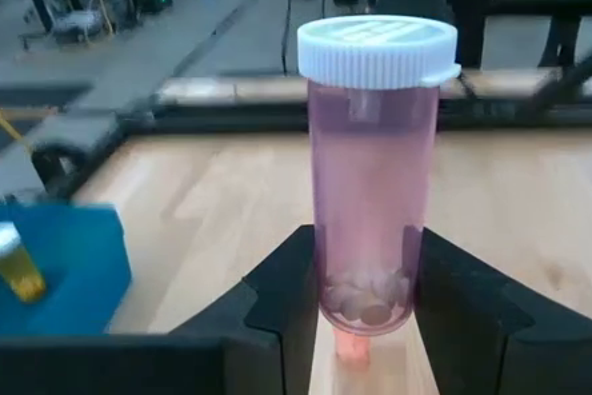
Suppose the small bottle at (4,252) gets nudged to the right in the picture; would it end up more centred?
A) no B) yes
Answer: B) yes
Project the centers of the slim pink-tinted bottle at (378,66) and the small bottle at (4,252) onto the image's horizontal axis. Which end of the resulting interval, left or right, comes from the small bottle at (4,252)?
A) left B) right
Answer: A) left
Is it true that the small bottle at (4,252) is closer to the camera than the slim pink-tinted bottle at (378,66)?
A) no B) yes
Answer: A) no
